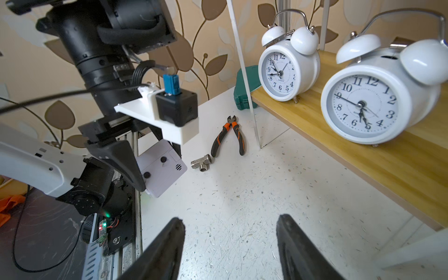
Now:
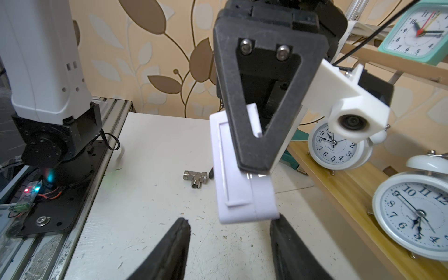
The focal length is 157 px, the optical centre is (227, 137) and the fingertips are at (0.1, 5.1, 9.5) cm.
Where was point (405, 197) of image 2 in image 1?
[346, 95]
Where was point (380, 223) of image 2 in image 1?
[335, 130]
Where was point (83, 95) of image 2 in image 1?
[71, 160]
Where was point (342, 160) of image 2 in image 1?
[293, 86]
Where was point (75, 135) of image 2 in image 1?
[89, 186]
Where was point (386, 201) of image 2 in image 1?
[335, 107]
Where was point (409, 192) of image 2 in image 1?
[347, 89]
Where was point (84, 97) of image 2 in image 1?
[73, 161]
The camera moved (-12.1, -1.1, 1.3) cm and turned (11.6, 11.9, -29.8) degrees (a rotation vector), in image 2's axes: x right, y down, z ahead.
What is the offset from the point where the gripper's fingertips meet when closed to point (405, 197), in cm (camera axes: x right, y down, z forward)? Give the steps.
In image 1: (346, 95)
Lens distortion: small
Without the rotation = (346, 95) rotated by (-11.6, -11.9, 29.8) degrees = (299, 178)
Parallax in x = 299 − 405 = -106 px
Pixels from centre = 299 − 227 = 72 px
Depth = (focal length × move right − pixels from centre × move ahead) ÷ parallax = (157 × (-12.1) − 72 × 1.3) ÷ (-106) = (-1899.7 − 93.6) ÷ (-106) = -1993.3 ÷ (-106) = 18.8 cm
Right of the camera ≈ 21.4 cm
Down from the camera ≈ 6.8 cm
Offset = (right, down, depth) − fingertips = (21.4, 6.8, 18.8) − (0.1, 5.1, 9.5) = (21.3, 1.7, 9.3) cm
Would closing now pinch that exact spot? no
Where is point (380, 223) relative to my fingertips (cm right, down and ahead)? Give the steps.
In image 1: (335, 130)
Lens distortion: small
Without the rotation = (335, 130) rotated by (-11.6, -11.9, 29.8) degrees = (279, 203)
Parallax in x = 279 − 380 = -101 px
Pixels from centre = 279 − 227 = 52 px
Depth = (focal length × move right − pixels from centre × move ahead) ÷ parallax = (157 × (-12.1) − 52 × 1.3) ÷ (-101) = (-1899.7 − 67.6) ÷ (-101) = -1967.3 ÷ (-101) = 19.5 cm
Right of the camera ≈ 19.0 cm
Down from the camera ≈ 10.1 cm
Offset = (right, down, depth) − fingertips = (19.0, 10.1, 19.5) − (0.1, 5.1, 9.5) = (18.9, 5.0, 10.0) cm
Would closing now pinch that exact spot? no
